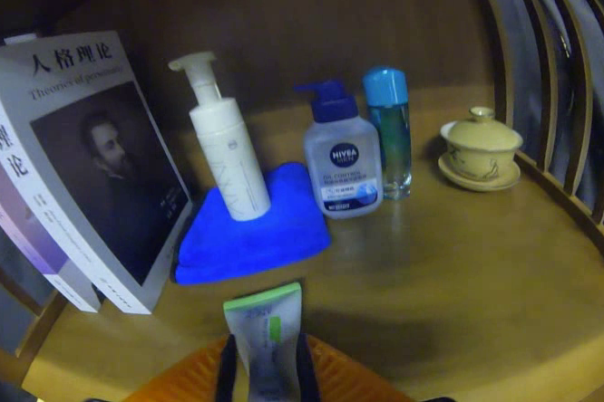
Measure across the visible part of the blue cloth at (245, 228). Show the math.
Actual span ~ 12.7 cm
Opposite edges: (180, 251), (316, 203)
Span in the image = sqrt((316 - 180)**2 + (251 - 203)**2) = 144 px
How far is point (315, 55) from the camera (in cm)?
26.3
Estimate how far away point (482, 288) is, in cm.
16.1
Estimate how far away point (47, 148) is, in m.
0.147
